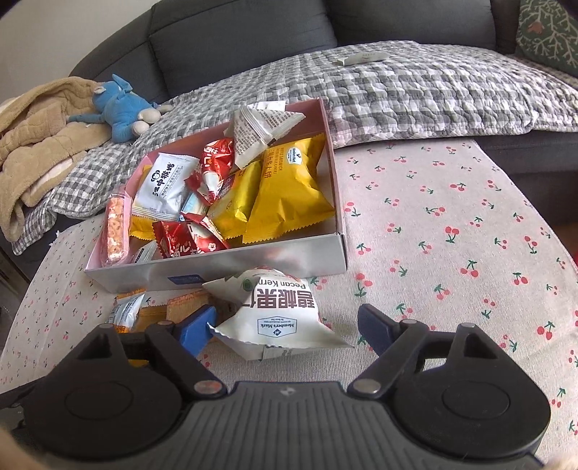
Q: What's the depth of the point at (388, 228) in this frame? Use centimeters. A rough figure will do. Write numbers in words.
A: Twenty-one centimetres.
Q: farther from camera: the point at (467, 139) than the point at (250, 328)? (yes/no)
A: Yes.
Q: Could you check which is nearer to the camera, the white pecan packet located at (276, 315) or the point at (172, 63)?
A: The white pecan packet located at (276, 315).
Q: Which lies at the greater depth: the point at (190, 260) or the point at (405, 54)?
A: The point at (405, 54).
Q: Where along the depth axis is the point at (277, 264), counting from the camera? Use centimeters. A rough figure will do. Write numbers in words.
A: Eighteen centimetres.
